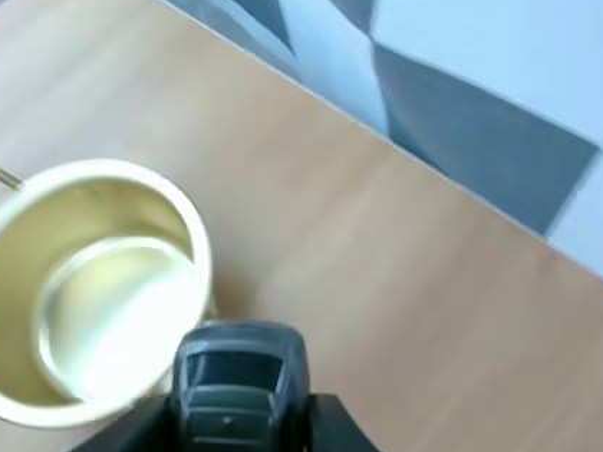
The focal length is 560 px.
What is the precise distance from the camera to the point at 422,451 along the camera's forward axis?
31.5 centimetres

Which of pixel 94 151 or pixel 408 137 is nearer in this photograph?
pixel 408 137

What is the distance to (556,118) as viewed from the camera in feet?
1.044

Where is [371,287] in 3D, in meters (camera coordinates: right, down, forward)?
(0.046, 0.041, 0.366)

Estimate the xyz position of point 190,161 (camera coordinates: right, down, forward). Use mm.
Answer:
(-86, -49, 435)

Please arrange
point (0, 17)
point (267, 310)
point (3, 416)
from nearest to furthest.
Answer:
point (3, 416), point (267, 310), point (0, 17)

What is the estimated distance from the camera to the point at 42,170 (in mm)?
454

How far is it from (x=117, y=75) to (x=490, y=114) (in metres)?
0.312

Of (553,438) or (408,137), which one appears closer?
(553,438)

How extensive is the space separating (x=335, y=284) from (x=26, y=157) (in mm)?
282

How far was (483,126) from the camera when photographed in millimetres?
358

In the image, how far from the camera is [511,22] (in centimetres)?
30.3

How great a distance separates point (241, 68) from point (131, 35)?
11.3 centimetres

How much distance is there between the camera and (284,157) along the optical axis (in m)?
0.424

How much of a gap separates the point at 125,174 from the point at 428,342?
0.714 feet

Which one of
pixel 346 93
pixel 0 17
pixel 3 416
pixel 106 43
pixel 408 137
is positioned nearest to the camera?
pixel 3 416

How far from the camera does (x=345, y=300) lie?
1.198 feet

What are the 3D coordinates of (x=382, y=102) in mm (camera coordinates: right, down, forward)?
(60, -90, 416)

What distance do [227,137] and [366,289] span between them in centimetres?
16.7

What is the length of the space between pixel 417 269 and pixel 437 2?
0.162m

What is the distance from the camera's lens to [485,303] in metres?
0.350

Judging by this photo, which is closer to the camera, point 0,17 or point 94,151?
point 94,151

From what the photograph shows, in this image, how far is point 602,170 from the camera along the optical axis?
12.45 inches
